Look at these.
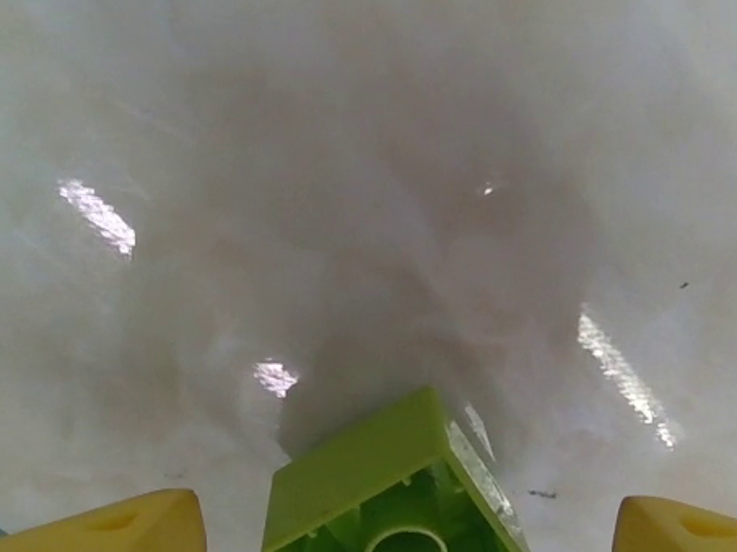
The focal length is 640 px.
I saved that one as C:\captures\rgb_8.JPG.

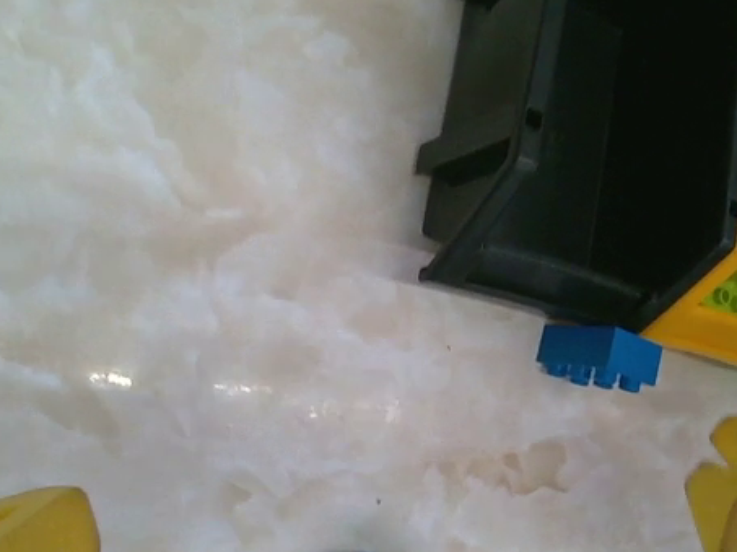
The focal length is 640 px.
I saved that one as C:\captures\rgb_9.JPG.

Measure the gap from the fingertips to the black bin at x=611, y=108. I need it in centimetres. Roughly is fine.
31
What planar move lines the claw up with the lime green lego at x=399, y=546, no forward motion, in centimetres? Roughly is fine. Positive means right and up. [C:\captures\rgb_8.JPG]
[+0, -1]
